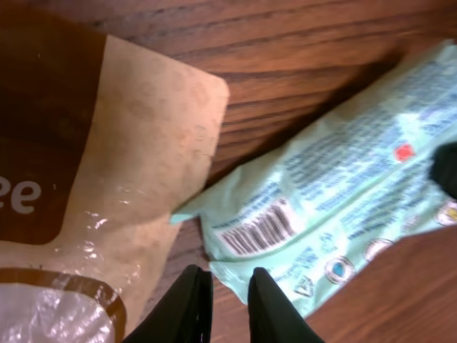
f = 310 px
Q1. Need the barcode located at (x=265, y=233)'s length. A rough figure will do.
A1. 1 in

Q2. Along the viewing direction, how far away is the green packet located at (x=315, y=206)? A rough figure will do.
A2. 4 in

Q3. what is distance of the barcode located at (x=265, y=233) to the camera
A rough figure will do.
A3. 4 in

